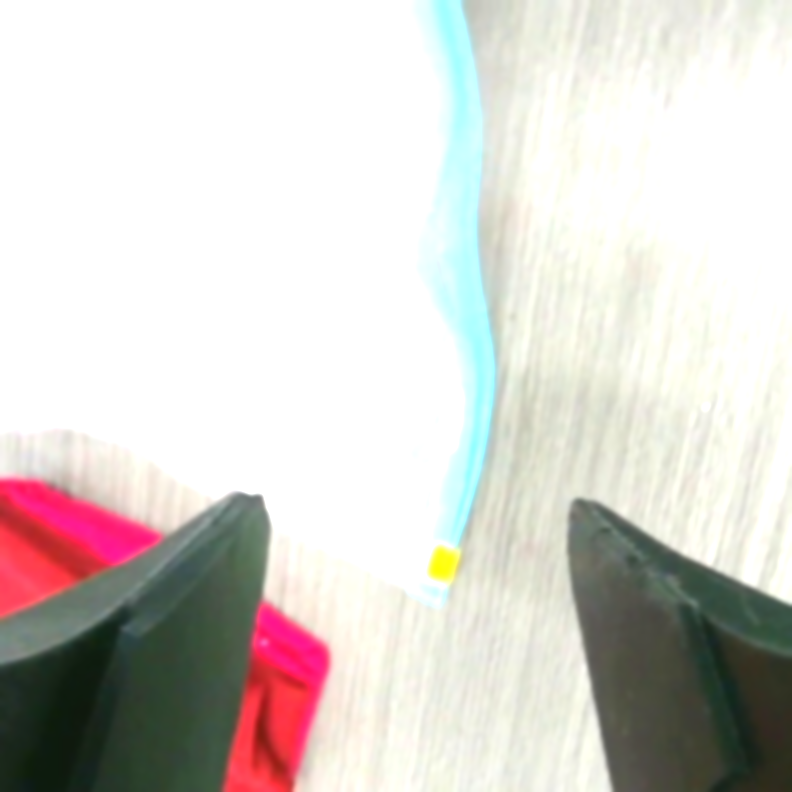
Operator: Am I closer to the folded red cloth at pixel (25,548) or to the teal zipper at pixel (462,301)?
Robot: The teal zipper
